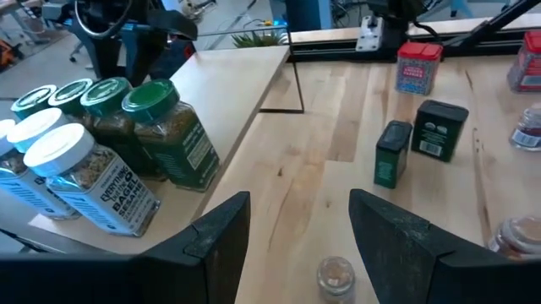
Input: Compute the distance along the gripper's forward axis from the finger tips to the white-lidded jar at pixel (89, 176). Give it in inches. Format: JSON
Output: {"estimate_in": 3.5}
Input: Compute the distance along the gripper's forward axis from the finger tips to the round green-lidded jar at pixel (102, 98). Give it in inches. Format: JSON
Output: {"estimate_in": 5.4}
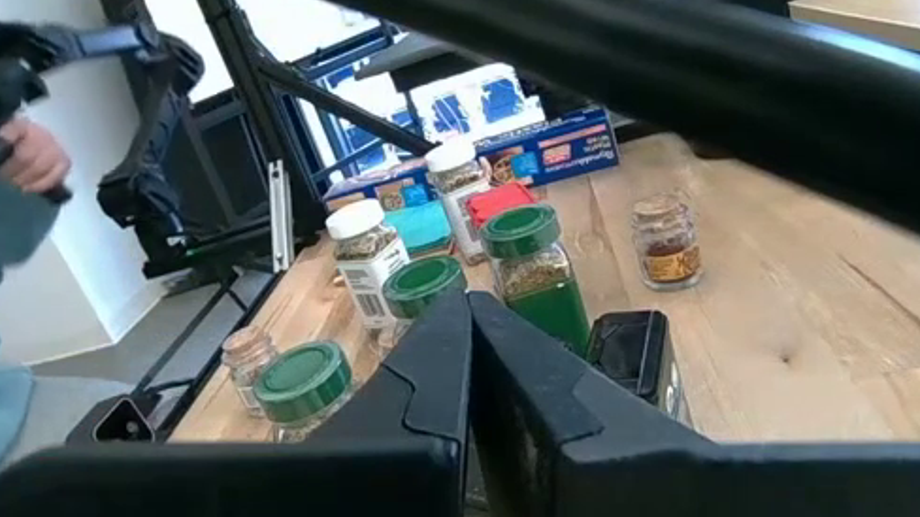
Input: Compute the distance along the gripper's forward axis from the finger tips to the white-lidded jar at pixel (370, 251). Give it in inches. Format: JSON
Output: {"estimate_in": 14.2}
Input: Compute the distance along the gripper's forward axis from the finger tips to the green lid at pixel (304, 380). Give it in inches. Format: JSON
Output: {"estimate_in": 5.4}
